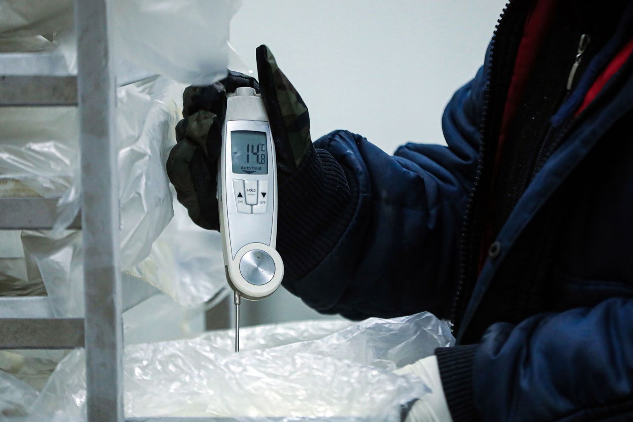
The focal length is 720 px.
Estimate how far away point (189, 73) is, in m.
0.56
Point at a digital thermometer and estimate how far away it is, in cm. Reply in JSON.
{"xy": [247, 200], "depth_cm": 58.8}
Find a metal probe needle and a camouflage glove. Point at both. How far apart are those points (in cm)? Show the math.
Metal probe needle: at (237, 322), depth ≈ 62.8 cm
Camouflage glove: at (209, 127), depth ≈ 59.1 cm
Gap across the image ≈ 16.4 cm
Depth gap = 62.8 − 59.1 = 3.7 cm
Distance = √(gap across the image² + depth gap²) = √(16.4² + 3.7²) = 16.8 cm
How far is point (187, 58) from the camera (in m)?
0.55
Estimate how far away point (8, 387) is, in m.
0.56
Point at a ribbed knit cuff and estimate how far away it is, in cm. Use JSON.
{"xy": [313, 212], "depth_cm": 67.8}
